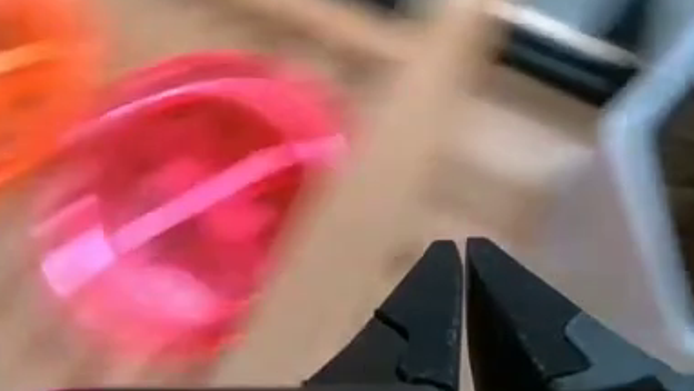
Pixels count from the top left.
The surface at (642, 13) sits 30.6 cm from the camera.
Seen from the camera, the surface at (438, 79) lies at a depth of 32.9 cm.
Looking through the camera, the surface at (102, 75) is about 33.4 cm away.
Straight-line distance, the surface at (438, 79) to the surface at (102, 75): 18.6 cm.
distance from the surface at (29, 28) to the surface at (442, 297) is roughly 34.2 cm
Relative to the camera, the surface at (198, 166) sits at a depth of 31.8 cm.
For the surface at (545, 95) versus the surface at (442, 297), the deeper object is the surface at (545, 95).
